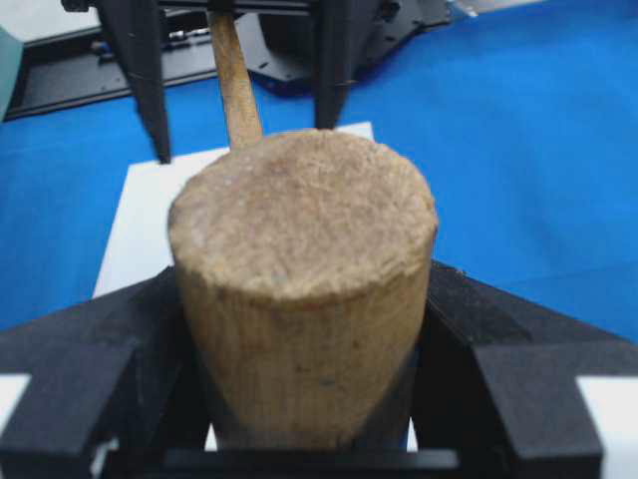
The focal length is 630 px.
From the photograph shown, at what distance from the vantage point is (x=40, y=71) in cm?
77.3

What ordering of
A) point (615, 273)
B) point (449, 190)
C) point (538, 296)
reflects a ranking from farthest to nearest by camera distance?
point (449, 190), point (615, 273), point (538, 296)

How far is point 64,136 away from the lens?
0.65 metres

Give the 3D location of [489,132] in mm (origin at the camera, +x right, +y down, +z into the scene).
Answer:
(149, -85, 522)

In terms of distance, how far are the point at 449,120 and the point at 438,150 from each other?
0.133ft

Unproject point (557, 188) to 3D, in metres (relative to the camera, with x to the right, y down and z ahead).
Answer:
(0.182, -0.035, 0.464)

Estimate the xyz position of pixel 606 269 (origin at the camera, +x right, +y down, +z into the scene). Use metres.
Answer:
(0.191, 0.022, 0.405)

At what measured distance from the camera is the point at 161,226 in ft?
1.69

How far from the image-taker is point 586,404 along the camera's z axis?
0.297ft

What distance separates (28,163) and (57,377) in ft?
1.92

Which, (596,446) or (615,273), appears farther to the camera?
(615,273)

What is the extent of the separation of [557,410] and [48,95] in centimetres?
74.0

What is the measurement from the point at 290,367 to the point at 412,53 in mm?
570

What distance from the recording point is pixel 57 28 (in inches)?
57.64

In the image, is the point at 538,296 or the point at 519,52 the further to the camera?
the point at 519,52

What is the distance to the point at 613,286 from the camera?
39.5 centimetres

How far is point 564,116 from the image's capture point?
51.9 centimetres

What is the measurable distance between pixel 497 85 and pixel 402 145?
0.11 meters

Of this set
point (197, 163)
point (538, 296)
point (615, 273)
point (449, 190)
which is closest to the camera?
point (538, 296)

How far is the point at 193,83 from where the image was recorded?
2.198 ft

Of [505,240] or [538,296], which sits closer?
[538,296]

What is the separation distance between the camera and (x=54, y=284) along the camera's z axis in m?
0.49

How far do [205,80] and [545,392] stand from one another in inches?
24.43
